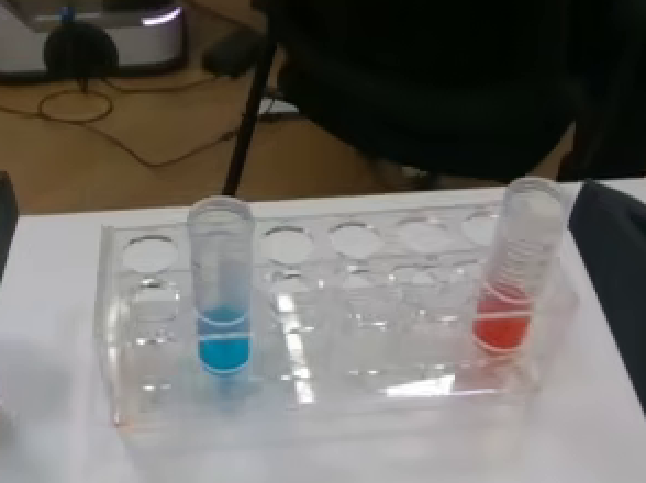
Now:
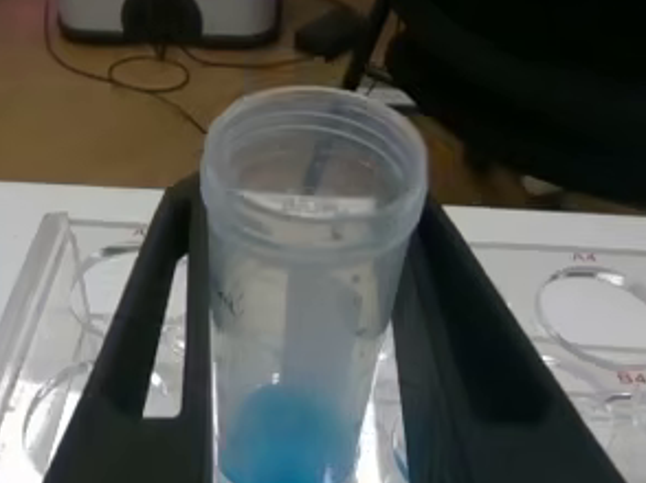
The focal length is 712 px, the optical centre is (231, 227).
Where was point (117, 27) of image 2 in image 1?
[41, 67]
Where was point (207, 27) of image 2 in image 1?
[123, 59]
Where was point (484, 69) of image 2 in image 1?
[352, 87]
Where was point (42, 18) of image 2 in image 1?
out of view
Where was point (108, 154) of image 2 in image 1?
[50, 183]
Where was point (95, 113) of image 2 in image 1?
[32, 146]
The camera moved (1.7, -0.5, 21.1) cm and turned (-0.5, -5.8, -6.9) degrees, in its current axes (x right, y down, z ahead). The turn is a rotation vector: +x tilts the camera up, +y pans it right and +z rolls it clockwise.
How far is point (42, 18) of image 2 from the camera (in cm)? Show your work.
Same point in image 1: out of view, so can't triangulate
Estimated depth ≈ 195.9 cm
